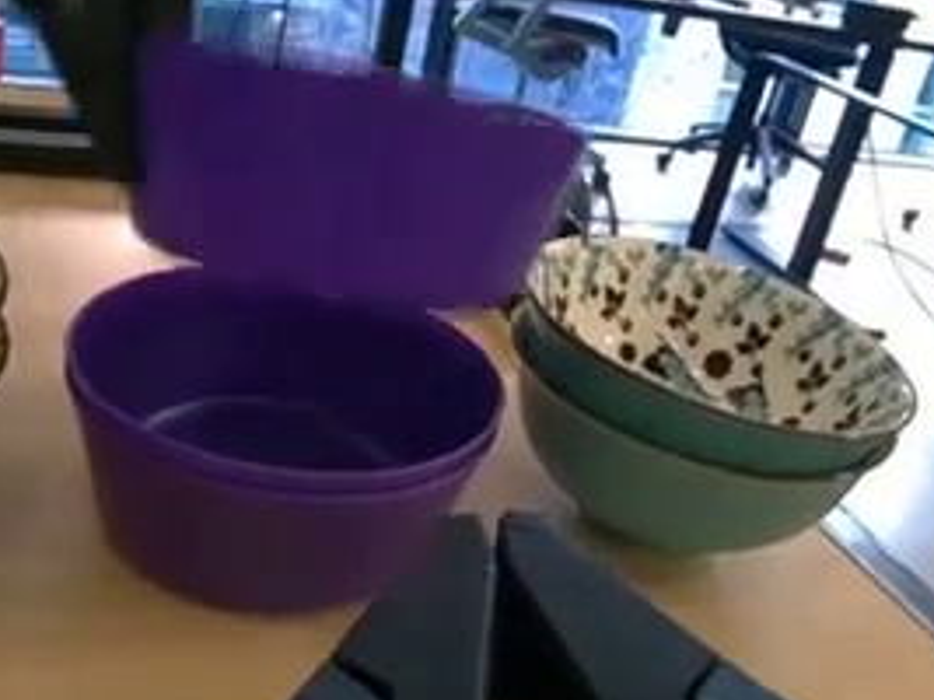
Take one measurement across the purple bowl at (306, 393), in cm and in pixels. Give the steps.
Real size ≈ 11.4 cm
Opposite edges: (69, 348), (498, 428)
Size in the image = √((498 - 69)² + (428 - 348)²) = 436 px
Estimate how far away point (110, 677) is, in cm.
26.1
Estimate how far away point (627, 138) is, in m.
3.535
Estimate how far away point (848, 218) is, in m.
3.614
